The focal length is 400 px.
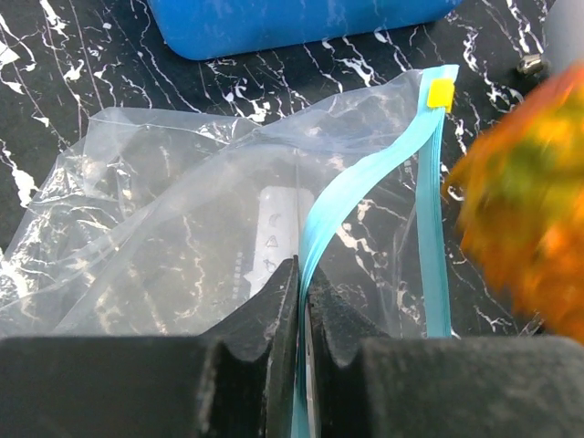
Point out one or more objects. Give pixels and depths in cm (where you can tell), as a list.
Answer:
- clear zip-top bag (192, 219)
- yellow slider (441, 92): 15.9 cm
- teal zipper (341, 205): 13.9 cm

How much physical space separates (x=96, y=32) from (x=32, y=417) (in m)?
0.38

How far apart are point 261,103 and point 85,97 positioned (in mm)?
144

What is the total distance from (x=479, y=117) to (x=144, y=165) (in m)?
0.36

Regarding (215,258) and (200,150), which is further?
(200,150)

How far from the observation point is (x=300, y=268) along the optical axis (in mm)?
131

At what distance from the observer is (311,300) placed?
0.11 m

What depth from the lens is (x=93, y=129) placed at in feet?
1.02

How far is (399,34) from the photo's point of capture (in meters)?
0.44

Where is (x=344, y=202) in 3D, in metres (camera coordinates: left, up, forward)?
(-0.019, 0.006, 0.140)

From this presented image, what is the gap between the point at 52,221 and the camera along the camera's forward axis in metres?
0.28

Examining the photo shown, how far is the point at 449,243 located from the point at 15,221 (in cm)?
36.2

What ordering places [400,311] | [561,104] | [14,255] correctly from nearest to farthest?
[561,104] → [14,255] → [400,311]

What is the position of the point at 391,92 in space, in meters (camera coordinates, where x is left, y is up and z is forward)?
(-0.103, 0.131, 0.405)

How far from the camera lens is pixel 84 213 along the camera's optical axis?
11.44 inches

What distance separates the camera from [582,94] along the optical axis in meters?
0.12

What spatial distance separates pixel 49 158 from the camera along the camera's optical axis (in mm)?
297

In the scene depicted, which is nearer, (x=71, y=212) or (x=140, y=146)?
(x=71, y=212)
